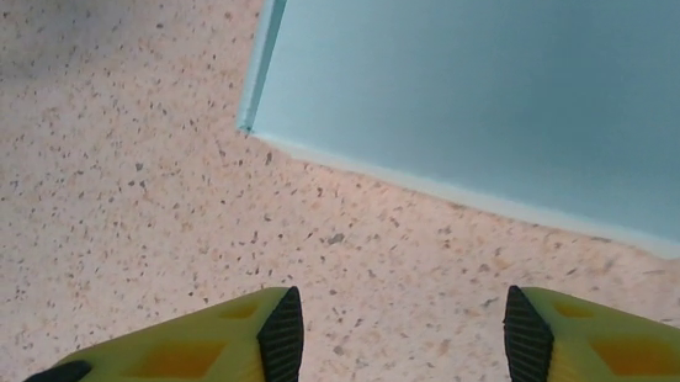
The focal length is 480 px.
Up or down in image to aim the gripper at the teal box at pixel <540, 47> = Up
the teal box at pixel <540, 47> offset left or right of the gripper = 4.0cm to the right
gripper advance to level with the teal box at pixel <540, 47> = 6.9cm
